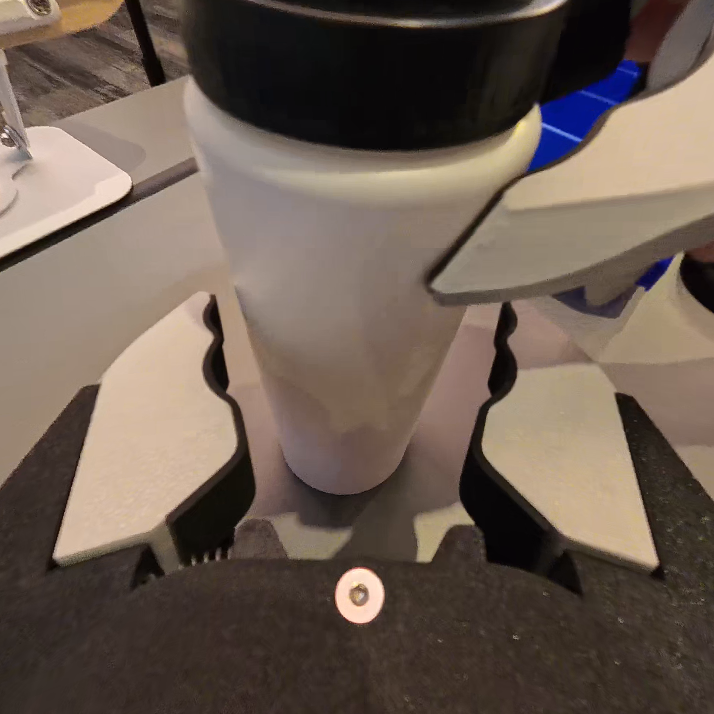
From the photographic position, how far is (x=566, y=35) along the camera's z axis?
0.106 m

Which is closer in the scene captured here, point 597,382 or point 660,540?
point 660,540

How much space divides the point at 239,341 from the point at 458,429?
0.484ft

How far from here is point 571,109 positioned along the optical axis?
1.190 ft

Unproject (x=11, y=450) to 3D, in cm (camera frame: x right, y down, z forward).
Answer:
(-18.2, 4.7, 22.2)

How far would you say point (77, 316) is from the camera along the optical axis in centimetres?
26.8

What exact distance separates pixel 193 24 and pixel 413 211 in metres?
0.041

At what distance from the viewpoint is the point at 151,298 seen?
279 mm

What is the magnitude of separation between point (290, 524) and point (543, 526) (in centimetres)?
16.5

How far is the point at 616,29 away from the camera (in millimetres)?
106

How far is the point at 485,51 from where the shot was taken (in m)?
0.048

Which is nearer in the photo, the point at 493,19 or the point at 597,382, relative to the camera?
the point at 493,19

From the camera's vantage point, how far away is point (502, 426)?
79mm

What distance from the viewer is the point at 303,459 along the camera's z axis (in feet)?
0.565

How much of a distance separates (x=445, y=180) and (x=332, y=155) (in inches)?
0.71

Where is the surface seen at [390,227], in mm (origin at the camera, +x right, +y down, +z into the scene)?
(6, -22, 64)

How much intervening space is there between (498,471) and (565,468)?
1.2cm

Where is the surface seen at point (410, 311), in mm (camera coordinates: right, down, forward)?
(12, -10, 86)

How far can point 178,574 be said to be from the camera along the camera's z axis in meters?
0.055

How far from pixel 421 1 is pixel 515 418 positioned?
0.232 feet
